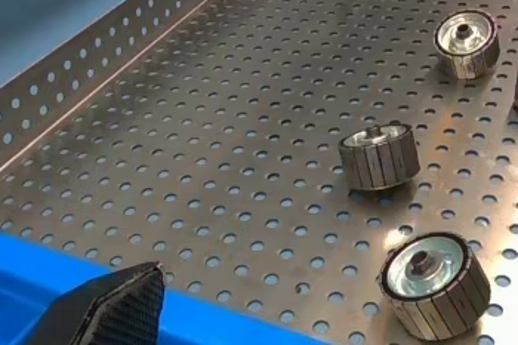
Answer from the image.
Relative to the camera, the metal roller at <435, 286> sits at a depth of 0.21 m.
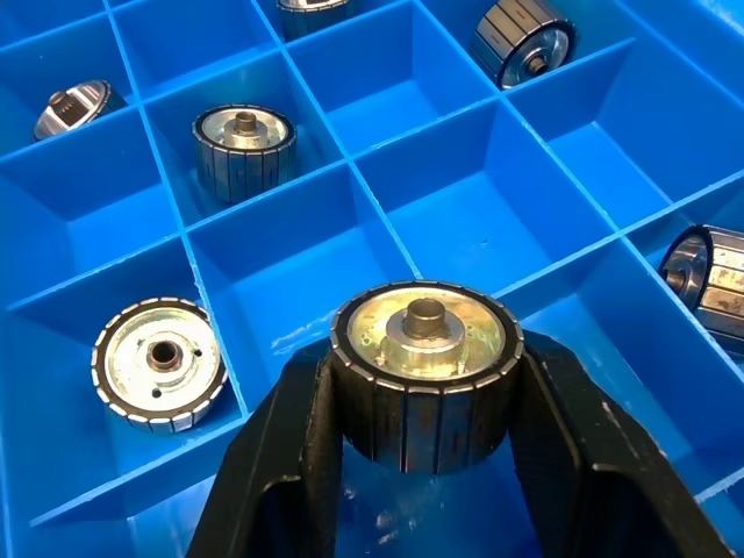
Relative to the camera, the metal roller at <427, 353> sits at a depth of 0.08 m.
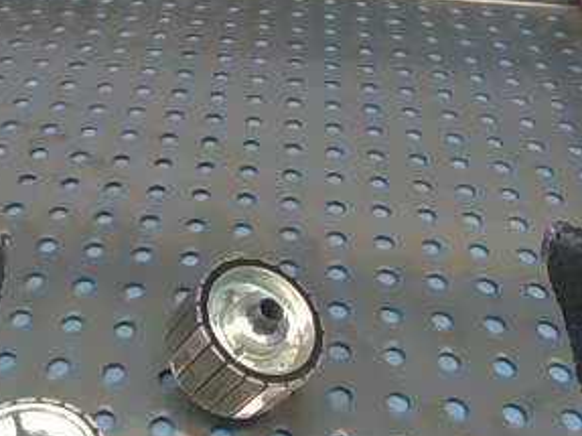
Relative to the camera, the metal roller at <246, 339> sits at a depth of 0.20 m.
